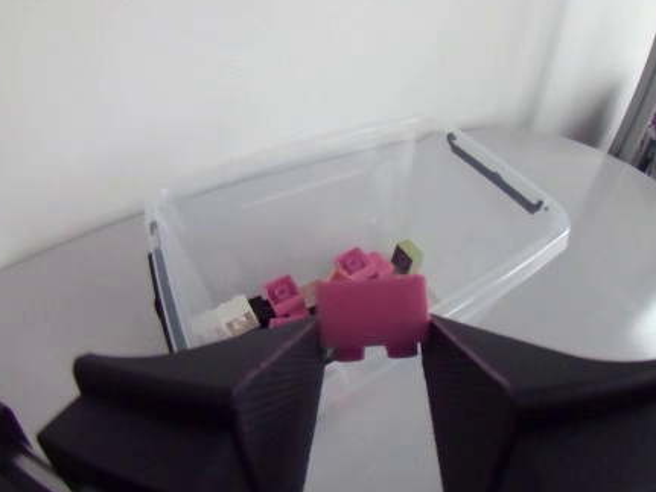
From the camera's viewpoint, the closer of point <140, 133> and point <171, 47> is point <171, 47>.
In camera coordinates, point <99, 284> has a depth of 39.5 cm.
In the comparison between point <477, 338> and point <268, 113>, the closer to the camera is point <477, 338>.
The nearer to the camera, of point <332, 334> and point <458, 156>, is point <332, 334>.
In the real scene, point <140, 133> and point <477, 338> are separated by 48.9 cm, point to point.
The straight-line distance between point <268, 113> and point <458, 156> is 30.3 cm.
